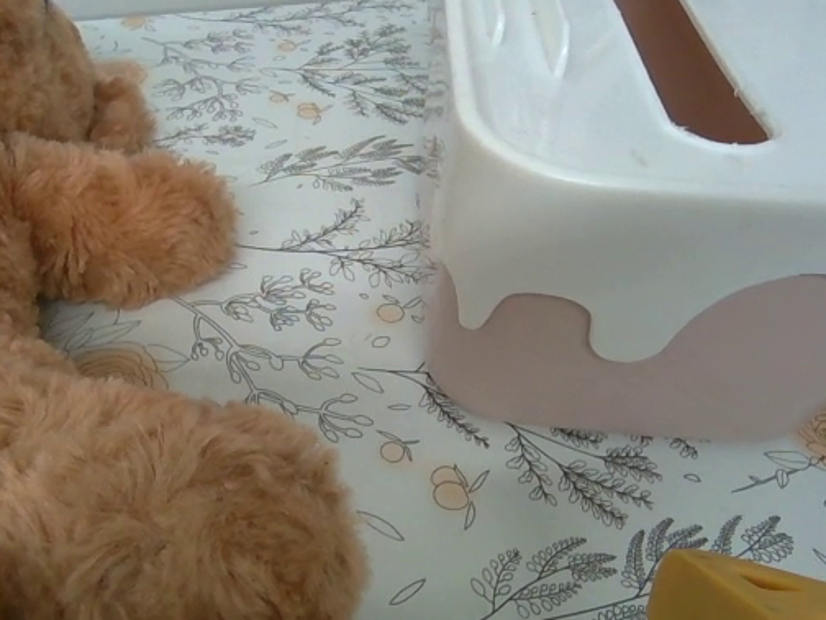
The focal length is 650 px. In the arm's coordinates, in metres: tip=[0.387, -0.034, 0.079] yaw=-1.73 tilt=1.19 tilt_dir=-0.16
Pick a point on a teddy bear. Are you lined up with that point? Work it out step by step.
Teddy bear: pixel (169, 537)
Going straight down, the gripper lands at: (327, 604)
Error right in the picture ≈ -0.023 m
Error up in the picture ≈ 0.005 m
Picture right, in the arm's axes = (cos(yaw), sin(yaw)) = (cos(-1.73), sin(-1.73)) = (-0.159, -0.987)
Picture up, in the arm's axes = (-sin(yaw), cos(yaw)) = (0.987, -0.159)
Move = error right * picture right + error up * picture up = -0.023 * (-0.159, -0.987) + 0.005 * (0.987, -0.159) = (0.009, 0.022) m
Goal = tip + move = (0.387, -0.034) + (0.009, 0.022) = (0.396, -0.012) m
Distance to move = sqrt(0.009^2 + 0.022^2) = 0.024 m
Lined up (within 0.02 m)? 0.024 >= 0.02, so no
